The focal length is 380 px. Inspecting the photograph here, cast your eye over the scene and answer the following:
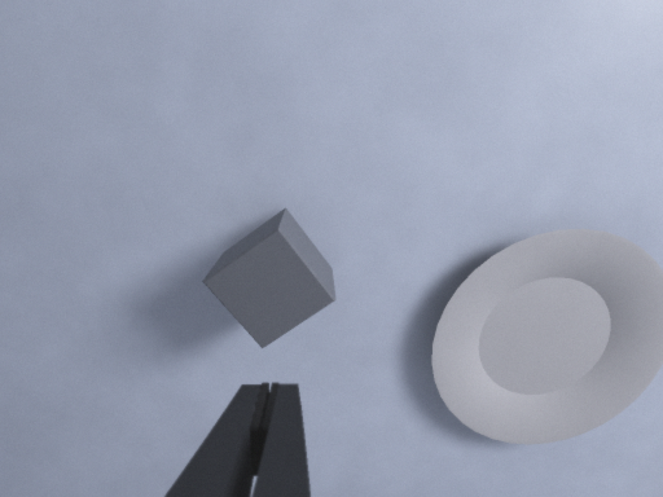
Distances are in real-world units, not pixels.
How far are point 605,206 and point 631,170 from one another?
26mm

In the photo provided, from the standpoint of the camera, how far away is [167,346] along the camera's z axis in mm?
266

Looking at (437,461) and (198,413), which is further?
(437,461)

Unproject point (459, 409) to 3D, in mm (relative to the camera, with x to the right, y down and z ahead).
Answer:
(92, 117, 276)

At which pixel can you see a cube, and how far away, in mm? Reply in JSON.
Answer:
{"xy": [272, 278], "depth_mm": 200}

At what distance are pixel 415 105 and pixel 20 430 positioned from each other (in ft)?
1.181

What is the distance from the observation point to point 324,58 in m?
0.215

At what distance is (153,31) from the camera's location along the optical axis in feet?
0.682

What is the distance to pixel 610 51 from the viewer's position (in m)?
0.220

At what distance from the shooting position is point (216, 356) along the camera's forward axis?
0.887ft

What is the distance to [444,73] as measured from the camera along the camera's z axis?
220 millimetres

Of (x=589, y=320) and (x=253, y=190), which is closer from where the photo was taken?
(x=253, y=190)

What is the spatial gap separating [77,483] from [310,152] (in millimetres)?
314

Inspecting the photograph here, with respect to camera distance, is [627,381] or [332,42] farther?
[627,381]

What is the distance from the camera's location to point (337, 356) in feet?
0.900

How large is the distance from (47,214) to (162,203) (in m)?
0.071

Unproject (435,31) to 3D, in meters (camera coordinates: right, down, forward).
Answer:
(0.058, -0.121, 0.214)

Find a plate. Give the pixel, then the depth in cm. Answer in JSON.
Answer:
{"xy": [550, 337], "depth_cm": 27.2}

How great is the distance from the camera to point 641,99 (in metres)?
0.229
